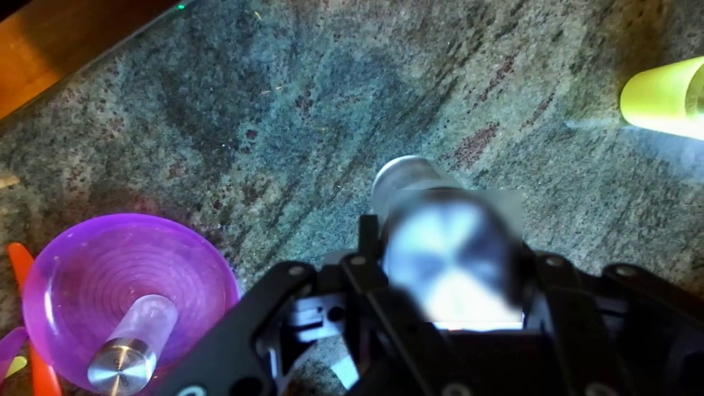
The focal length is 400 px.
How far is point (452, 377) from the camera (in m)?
0.072
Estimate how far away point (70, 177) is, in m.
0.357
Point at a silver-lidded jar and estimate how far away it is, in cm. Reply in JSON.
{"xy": [132, 345], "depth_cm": 31.0}
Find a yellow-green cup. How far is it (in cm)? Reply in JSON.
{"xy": [656, 97], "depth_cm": 38.3}
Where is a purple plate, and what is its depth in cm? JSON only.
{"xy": [132, 256], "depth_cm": 37.7}
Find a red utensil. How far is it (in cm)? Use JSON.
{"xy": [43, 374], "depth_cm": 38.6}
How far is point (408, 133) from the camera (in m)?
0.401
